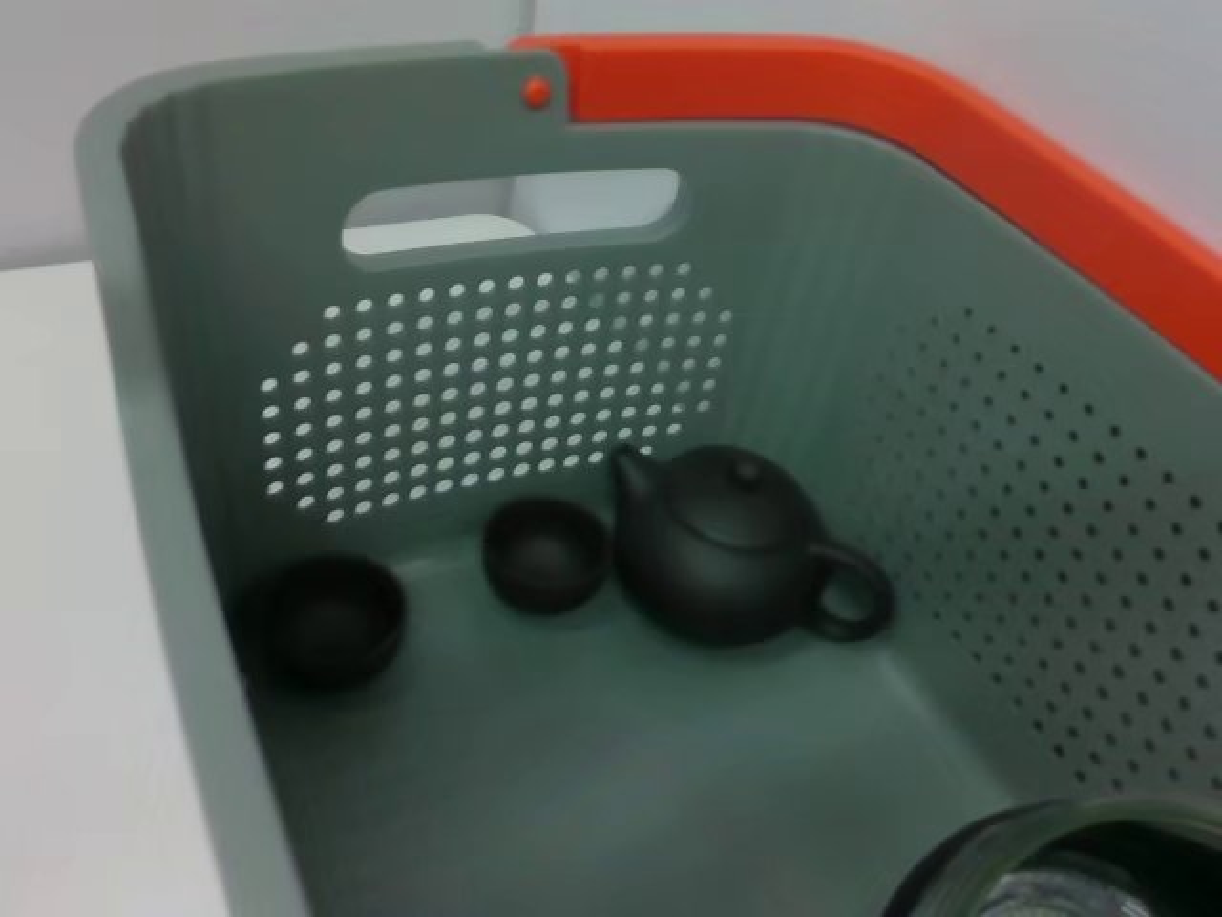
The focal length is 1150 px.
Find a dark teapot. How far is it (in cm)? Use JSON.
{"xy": [728, 558], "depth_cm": 41.3}
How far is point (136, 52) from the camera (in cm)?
49.9
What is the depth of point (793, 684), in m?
0.42
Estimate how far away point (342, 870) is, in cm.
34.6
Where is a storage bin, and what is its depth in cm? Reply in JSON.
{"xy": [888, 295], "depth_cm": 38.8}
